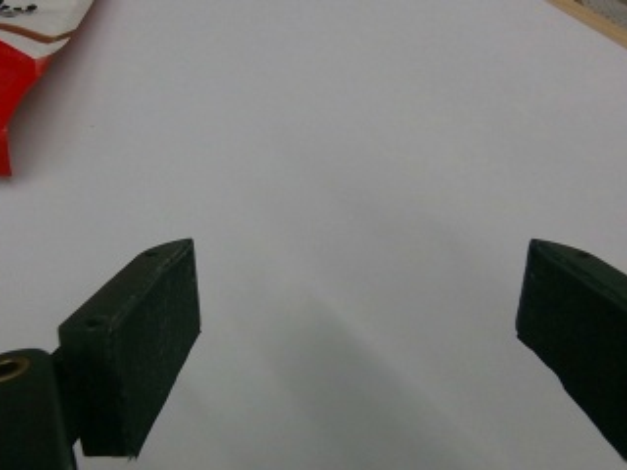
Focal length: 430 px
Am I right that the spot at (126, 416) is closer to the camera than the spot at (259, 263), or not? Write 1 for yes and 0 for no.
1
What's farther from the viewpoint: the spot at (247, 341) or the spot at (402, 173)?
spot at (402, 173)
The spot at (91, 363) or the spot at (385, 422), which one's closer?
spot at (91, 363)
